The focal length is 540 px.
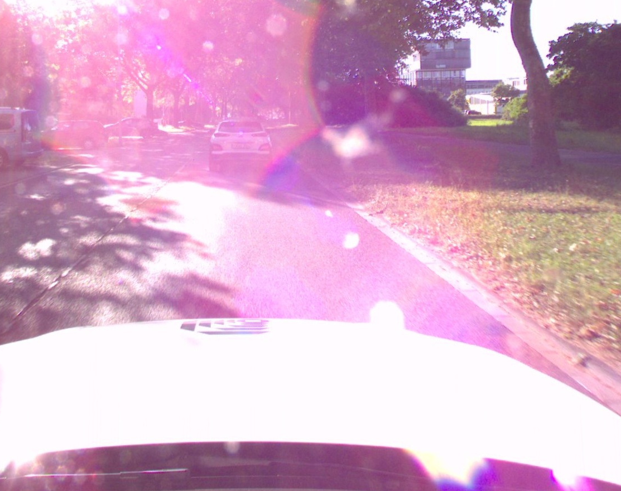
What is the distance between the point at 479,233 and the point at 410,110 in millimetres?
57383

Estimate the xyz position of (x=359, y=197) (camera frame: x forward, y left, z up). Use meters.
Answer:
(10.22, -0.82, 0.90)

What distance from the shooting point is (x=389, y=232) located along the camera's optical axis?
7601 mm

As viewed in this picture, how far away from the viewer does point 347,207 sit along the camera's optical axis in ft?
30.7

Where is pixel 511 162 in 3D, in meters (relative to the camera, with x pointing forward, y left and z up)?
(14.25, -4.82, 2.12)

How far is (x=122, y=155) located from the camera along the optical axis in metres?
20.9

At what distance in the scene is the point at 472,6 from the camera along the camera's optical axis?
24.5m

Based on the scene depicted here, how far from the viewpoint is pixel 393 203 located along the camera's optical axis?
8.98m

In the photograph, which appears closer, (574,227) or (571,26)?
(574,227)

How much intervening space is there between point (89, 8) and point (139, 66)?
11.0m

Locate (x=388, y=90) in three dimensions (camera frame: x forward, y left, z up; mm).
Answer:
(66275, -9212, 18621)

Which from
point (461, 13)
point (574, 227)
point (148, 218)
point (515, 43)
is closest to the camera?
point (574, 227)

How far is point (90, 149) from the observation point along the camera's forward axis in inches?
946

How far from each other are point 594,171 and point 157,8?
3212 cm

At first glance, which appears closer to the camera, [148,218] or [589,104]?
[148,218]

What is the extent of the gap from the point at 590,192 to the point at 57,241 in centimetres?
813

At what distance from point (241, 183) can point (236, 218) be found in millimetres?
4285

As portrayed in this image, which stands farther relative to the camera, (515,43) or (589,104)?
(589,104)

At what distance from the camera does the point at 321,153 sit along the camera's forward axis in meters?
20.2

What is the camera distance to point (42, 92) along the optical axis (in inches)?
1358

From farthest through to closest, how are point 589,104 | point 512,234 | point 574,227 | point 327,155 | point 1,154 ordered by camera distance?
point 589,104
point 327,155
point 1,154
point 574,227
point 512,234

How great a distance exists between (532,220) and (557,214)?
56 cm

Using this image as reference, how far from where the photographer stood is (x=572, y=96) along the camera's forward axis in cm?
4020
